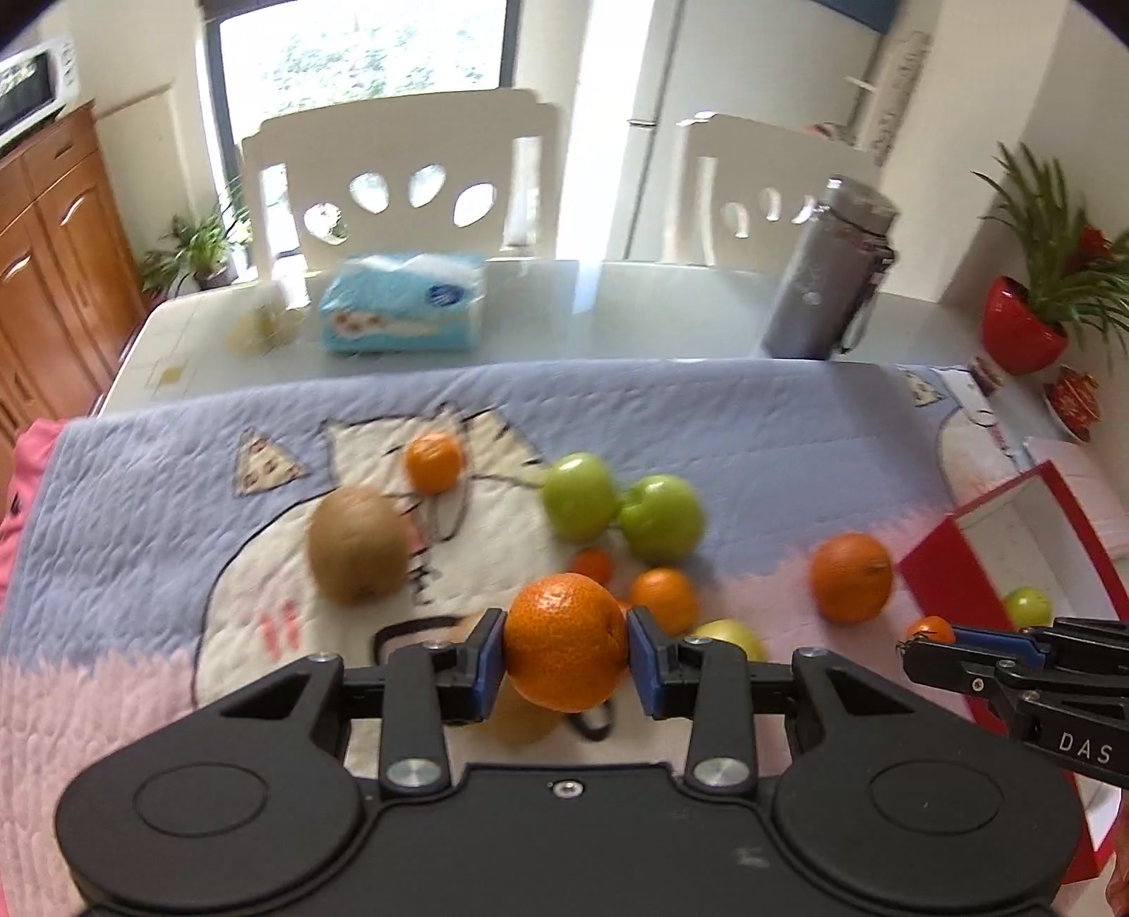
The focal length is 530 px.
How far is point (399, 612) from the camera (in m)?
0.271
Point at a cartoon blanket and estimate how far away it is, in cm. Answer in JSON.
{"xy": [162, 587], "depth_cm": 24.9}
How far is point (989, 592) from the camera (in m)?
0.246
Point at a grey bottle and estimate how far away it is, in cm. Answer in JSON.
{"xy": [840, 262], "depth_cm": 37.4}
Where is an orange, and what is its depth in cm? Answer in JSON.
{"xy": [562, 632], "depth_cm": 12.4}
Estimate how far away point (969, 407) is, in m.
0.433
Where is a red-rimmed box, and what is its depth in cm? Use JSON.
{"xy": [1013, 552], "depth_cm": 34.7}
